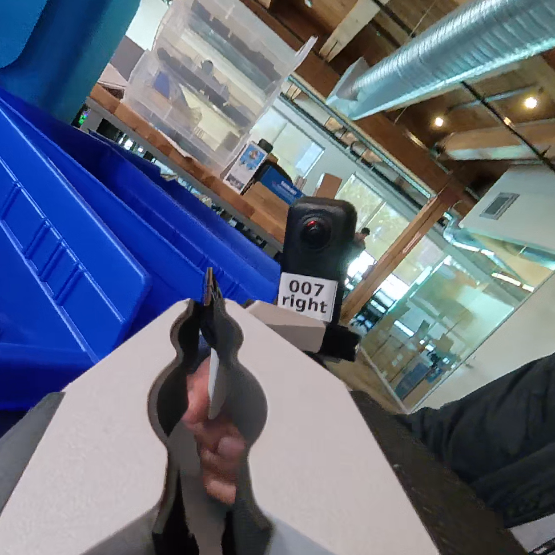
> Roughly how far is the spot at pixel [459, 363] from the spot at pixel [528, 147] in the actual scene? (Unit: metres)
2.25 m.
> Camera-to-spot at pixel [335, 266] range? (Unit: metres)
0.32 m.
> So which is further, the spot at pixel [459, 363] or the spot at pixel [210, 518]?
The spot at pixel [459, 363].
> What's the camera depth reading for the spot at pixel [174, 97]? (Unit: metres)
1.57 m.
